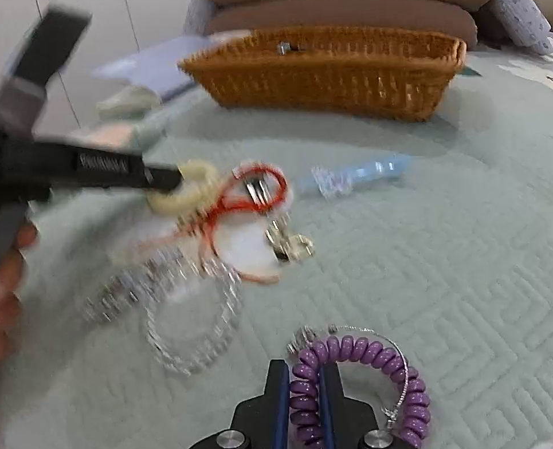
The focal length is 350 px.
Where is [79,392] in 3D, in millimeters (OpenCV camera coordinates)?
(-99, 77, 139)

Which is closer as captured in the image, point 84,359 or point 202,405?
point 202,405

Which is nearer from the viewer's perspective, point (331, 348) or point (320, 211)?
point (331, 348)

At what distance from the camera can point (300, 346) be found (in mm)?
140

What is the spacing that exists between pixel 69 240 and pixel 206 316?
0.499 feet

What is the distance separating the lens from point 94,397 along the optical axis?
13.5 centimetres

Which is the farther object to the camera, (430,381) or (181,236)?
(181,236)

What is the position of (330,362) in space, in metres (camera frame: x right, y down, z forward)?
(0.019, 0.047, 0.114)

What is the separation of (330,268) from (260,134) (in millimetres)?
174

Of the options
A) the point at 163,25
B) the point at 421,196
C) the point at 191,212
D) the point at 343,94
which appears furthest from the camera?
the point at 163,25

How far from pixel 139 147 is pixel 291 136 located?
0.16 m

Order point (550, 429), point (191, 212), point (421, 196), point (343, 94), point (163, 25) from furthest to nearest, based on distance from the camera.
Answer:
point (163, 25) → point (343, 94) → point (191, 212) → point (421, 196) → point (550, 429)

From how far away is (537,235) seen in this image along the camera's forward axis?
0.17 metres

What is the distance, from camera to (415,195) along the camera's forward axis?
0.678ft

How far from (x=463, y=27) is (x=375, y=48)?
1.132ft

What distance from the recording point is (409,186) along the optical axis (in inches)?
8.47

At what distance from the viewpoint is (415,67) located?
237 mm

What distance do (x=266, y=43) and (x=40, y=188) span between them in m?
0.40

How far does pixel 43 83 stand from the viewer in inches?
5.46

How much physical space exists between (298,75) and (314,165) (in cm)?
10.5

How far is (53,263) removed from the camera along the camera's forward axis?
0.22m

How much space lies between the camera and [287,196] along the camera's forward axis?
22.7 centimetres

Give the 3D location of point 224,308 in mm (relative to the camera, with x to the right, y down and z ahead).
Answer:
(-25, 40, 164)
